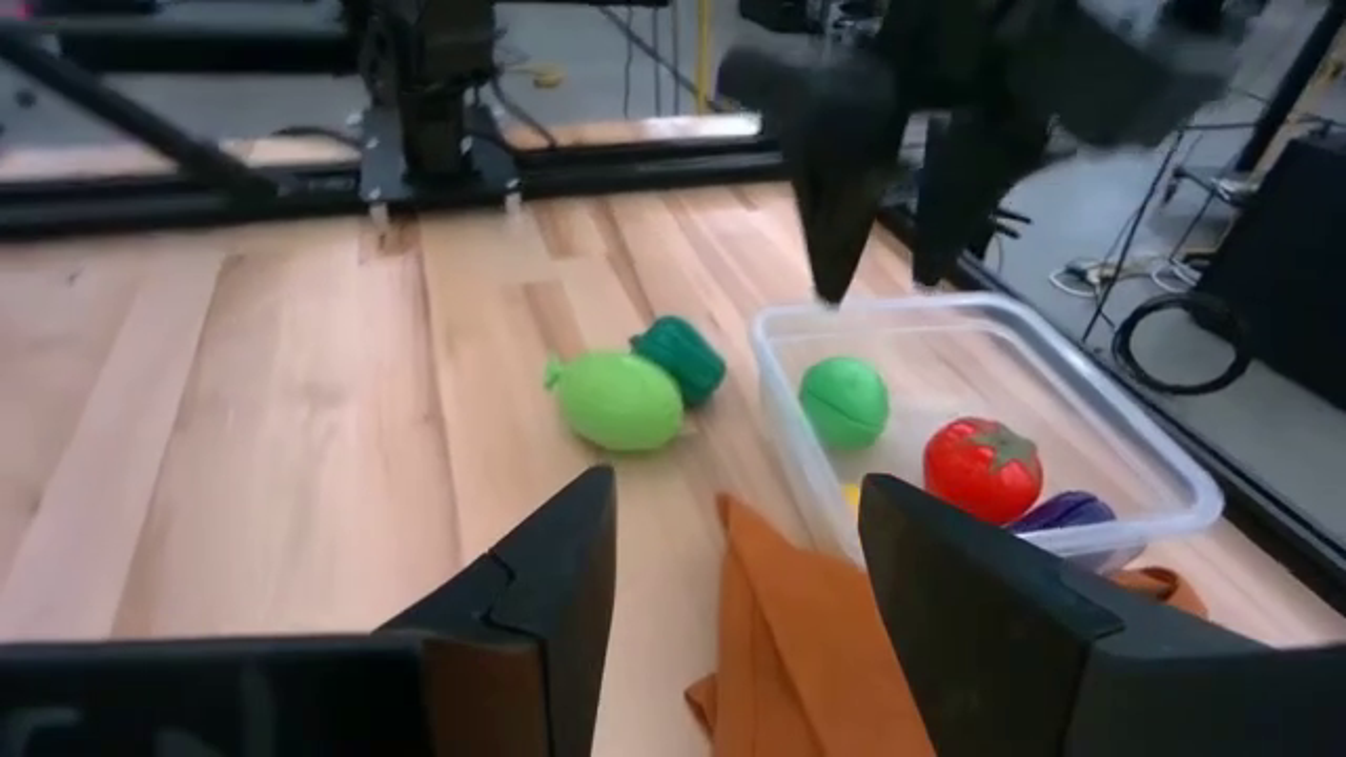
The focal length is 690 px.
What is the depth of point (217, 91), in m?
0.767
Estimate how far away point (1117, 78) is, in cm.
20.4
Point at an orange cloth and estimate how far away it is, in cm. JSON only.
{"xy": [806, 697], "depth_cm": 23.0}
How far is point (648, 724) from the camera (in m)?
0.262
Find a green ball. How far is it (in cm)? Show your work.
Position in the image: (844, 392)
Edge pixels: (844, 358), (844, 448)
Span in pixels = 448 - 358 = 90 px
Actual span ≈ 4.8 cm
Distance = focal length * actual span / span in pixels = 690 * 4.8 / 90 = 36.8 cm
